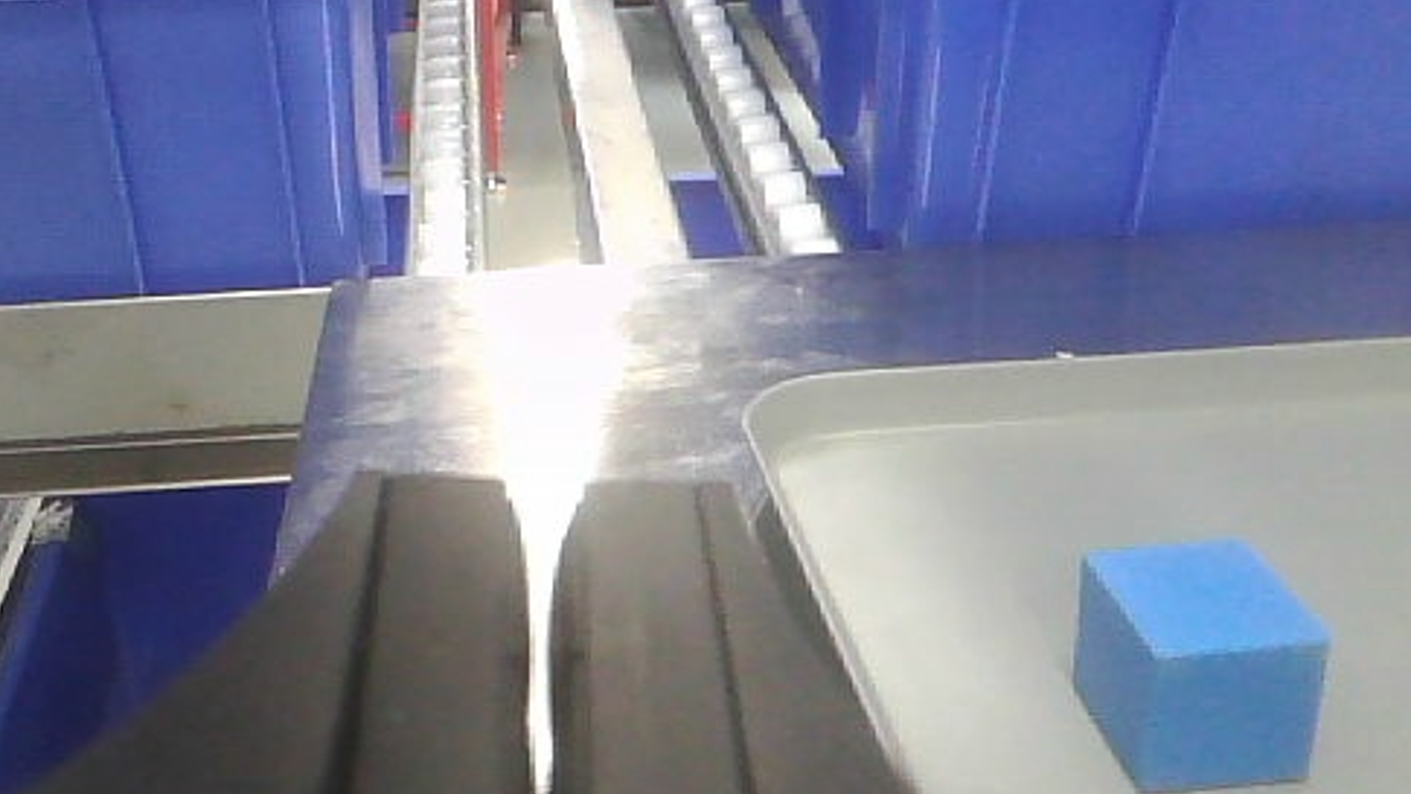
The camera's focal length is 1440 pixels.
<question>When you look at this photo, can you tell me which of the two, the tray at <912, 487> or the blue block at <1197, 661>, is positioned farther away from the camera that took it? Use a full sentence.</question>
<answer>In this photo, of the tray at <912, 487> and the blue block at <1197, 661>, the more distant one is the tray.</answer>
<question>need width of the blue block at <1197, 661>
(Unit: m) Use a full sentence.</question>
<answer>The blue block at <1197, 661> measures 0.045 m across.</answer>
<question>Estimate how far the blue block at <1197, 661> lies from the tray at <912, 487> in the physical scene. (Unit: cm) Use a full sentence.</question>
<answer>From the tray at <912, 487> to the blue block at <1197, 661> it is 15.1 cm.</answer>
